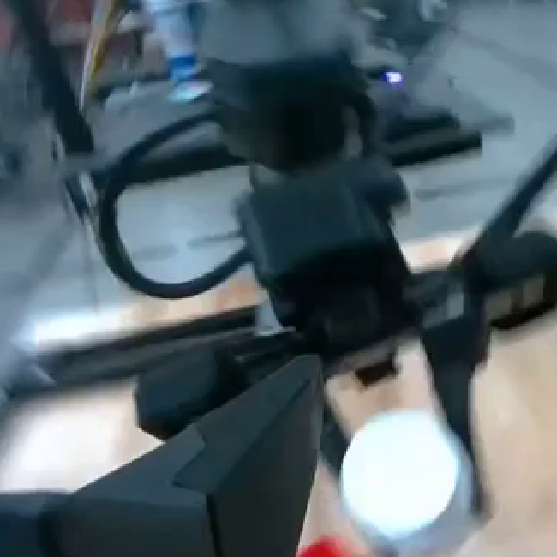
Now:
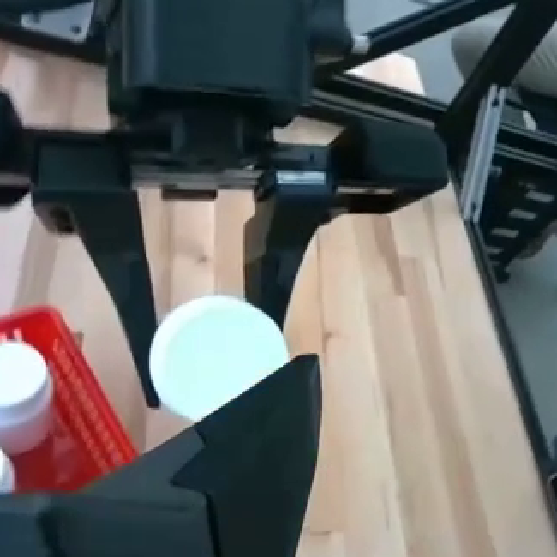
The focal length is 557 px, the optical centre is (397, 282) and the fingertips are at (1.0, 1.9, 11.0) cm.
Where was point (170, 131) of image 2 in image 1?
[322, 320]
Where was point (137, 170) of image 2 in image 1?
[332, 366]
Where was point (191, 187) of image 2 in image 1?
[371, 362]
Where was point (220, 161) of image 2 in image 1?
[383, 331]
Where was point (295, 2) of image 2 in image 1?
[348, 177]
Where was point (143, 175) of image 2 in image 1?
[338, 369]
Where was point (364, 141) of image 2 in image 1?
[478, 255]
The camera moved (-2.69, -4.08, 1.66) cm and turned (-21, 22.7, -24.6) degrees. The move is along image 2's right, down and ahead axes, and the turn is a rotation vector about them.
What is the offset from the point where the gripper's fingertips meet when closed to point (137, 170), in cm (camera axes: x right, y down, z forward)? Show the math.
Same point in image 1: (332, 366)
Lens distortion: small
Without the rotation = (332, 366) rotated by (21, -22.7, 24.6) degrees = (96, 65)
Disparity in y = 65 − 170 = -105 px
Pixels from centre = 65 − 282 = -217 px
Depth = (focal length × move down − pixels from centre × move ahead) ÷ disparity = (557 × (-4.08) − (-217) × 1.66) ÷ (-105) = (-2272.56 − (-360.22)) ÷ (-105) = -1912.34 ÷ (-105) = 18.2 cm
Right of the camera = (x − centre x) × depth ÷ focal length = (137 − 397) × 18.2 ÷ 557 = -8.5 cm
Down from the camera = (y − centre y) × depth ÷ focal length = (170 − 282) × 18.2 ÷ 557 = -3.7 cm
Offset = (right, down, depth) − fingertips = (-8.5, -3.7, 18.2) − (1.0, 1.9, 11.0) = (-9.5, -5.6, 7.2) cm
Is that point where the fingertips would close? no
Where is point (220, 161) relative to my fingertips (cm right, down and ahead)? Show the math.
Same point in image 1: (383, 331)
Lens distortion: small
Without the rotation = (383, 331) rotated by (21, -22.7, 24.6) degrees = (172, 56)
Disparity in y = 56 − 161 = -105 px
Pixels from centre = 56 − 282 = -226 px
Depth = (focal length × move down − pixels from centre × move ahead) ÷ disparity = (557 × (-4.08) − (-226) × 1.66) ÷ (-105) = (-2272.56 − (-375.16)) ÷ (-105) = -1897.4 ÷ (-105) = 18.1 cm
Right of the camera = (x − centre x) × depth ÷ focal length = (220 − 397) × 18.1 ÷ 557 = -5.8 cm
Down from the camera = (y − centre y) × depth ÷ focal length = (161 − 282) × 18.1 ÷ 557 = -3.9 cm
Offset = (right, down, depth) − fingertips = (-5.8, -3.9, 18.1) − (1.0, 1.9, 11.0) = (-6.8, -5.8, 7.1) cm
Is that point where the fingertips would close? no
